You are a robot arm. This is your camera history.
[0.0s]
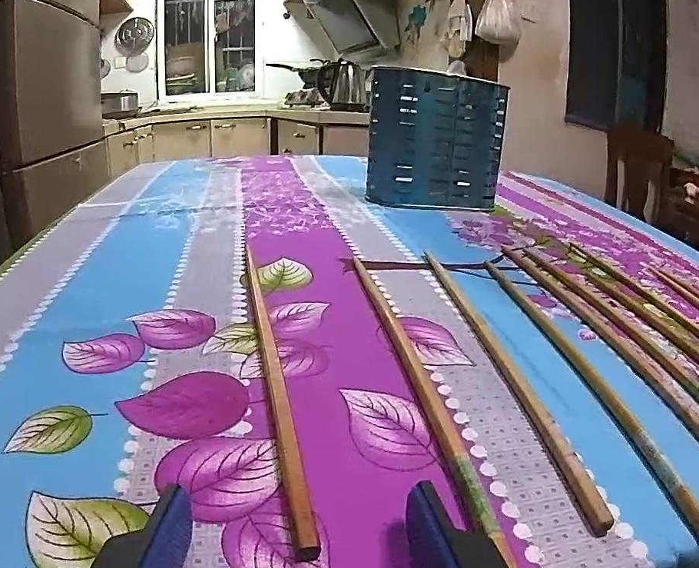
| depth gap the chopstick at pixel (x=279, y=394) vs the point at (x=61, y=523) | 0.062 m |
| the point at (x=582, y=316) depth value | 0.262 m |
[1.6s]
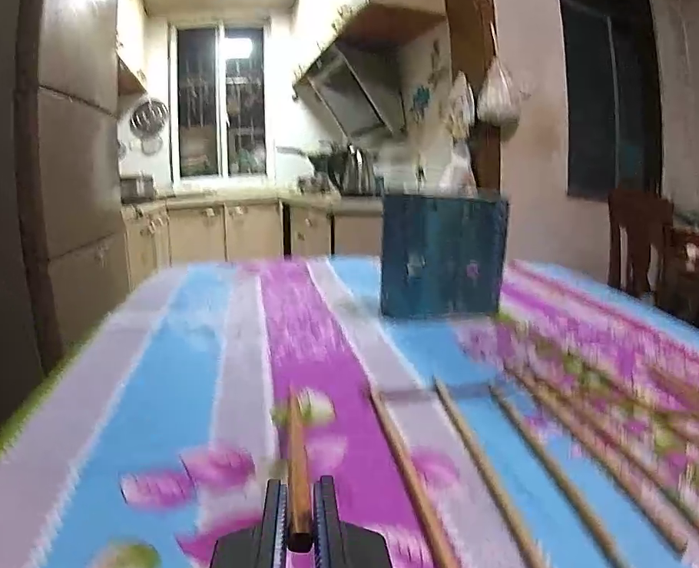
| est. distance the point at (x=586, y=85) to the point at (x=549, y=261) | 0.863 m |
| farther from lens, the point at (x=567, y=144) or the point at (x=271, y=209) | The point at (x=271, y=209) |
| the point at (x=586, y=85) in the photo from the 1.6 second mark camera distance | 1.844 m |
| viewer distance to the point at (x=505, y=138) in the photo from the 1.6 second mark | 1.684 m |
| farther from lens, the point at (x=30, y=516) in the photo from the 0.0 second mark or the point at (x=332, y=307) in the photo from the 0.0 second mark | The point at (x=332, y=307) in the photo from the 0.0 second mark |
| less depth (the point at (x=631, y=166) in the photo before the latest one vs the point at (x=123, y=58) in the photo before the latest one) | The point at (x=631, y=166) in the photo before the latest one |
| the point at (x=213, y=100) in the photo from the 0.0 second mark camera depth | 3.352 m |
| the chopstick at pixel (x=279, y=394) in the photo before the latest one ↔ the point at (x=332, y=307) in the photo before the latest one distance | 0.087 m |
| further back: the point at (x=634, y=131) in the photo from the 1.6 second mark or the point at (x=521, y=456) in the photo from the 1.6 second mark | The point at (x=634, y=131) in the photo from the 1.6 second mark |
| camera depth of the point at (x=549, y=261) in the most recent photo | 1.864 m |
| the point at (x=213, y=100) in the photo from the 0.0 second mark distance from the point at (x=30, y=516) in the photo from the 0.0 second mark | 3.694 m |
